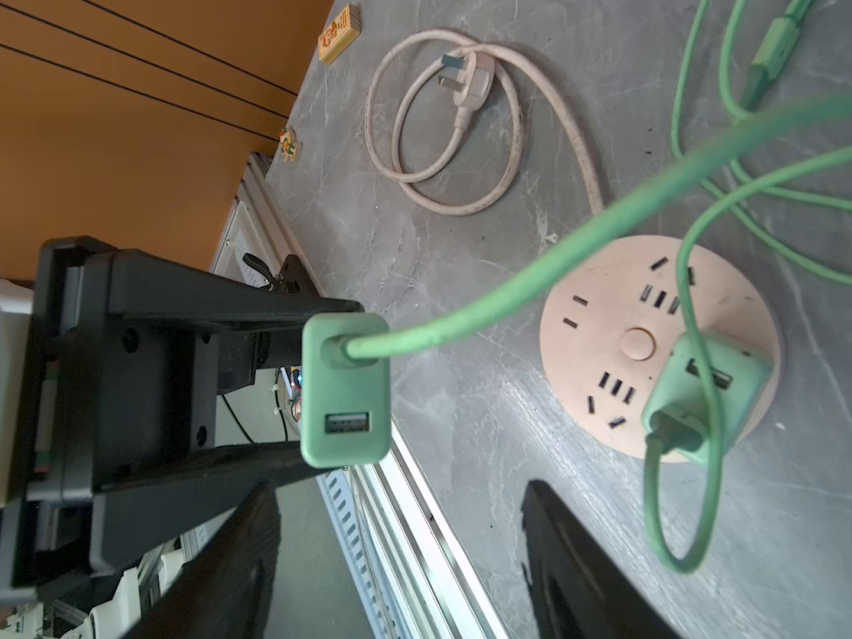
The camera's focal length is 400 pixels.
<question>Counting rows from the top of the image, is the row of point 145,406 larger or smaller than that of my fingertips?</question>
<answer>smaller</answer>
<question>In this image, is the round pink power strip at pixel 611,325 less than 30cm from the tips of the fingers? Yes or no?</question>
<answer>yes</answer>
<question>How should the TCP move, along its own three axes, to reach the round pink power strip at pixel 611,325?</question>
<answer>right 10.6cm; down 2.3cm; forward 10.9cm</answer>
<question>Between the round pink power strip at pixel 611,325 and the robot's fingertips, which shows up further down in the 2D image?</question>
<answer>the robot's fingertips</answer>
